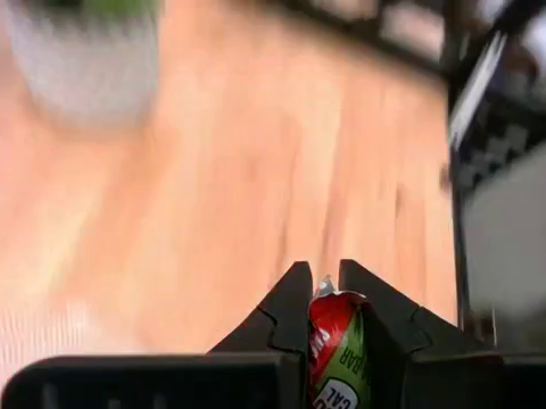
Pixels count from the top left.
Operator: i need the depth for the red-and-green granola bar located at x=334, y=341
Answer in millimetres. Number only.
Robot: 76
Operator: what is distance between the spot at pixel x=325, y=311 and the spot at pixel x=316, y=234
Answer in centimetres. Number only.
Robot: 35.4
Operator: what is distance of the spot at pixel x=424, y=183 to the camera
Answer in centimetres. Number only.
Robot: 52.6
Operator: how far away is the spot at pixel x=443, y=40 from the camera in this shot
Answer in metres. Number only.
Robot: 0.703
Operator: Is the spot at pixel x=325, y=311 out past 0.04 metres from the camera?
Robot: Yes.
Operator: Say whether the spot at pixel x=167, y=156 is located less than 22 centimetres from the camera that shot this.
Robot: No.
